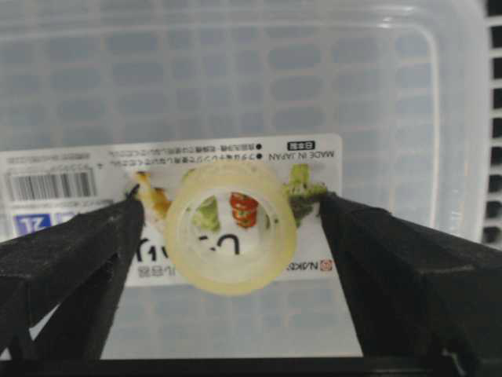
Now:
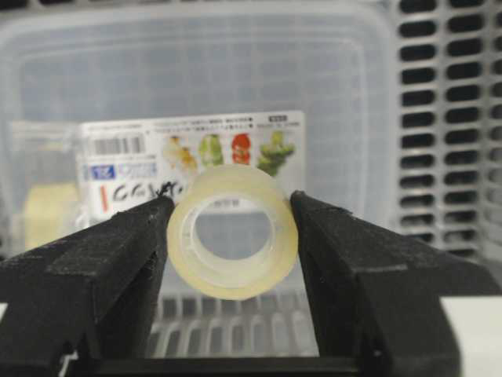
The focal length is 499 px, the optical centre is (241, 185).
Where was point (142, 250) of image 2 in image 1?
on the gripper
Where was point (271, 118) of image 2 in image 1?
[290, 144]
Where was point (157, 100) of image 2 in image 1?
[113, 118]
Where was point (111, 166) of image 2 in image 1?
[46, 216]
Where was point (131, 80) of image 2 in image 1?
[71, 86]
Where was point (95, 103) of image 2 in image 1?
[16, 121]
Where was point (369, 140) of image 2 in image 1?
[439, 178]
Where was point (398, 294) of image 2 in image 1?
on the gripper
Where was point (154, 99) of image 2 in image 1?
[109, 115]
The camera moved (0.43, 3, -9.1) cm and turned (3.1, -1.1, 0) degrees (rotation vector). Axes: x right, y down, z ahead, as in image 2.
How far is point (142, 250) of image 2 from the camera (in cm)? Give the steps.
Match in image 1: it moves with the camera, so can't triangulate
Depth ≈ 12.4 cm
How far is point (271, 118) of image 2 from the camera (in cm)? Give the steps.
Match in image 1: (290, 144)
Lens distortion: small
Corrected for the turn = (290, 144) rotated by (-3.1, 1.1, 0) degrees = (300, 171)
Parallax in y = 171 - 118 = 53 px
Pixels from centre = 171 - 185 = -14 px
Depth = (focal length · move down - pixels from centre · move ahead) / parallax = (499 · 3 - (-14) · (-9.1)) / 53 = (1497 - 127.4) / 53 = 1369.6 / 53 = 25.8 cm
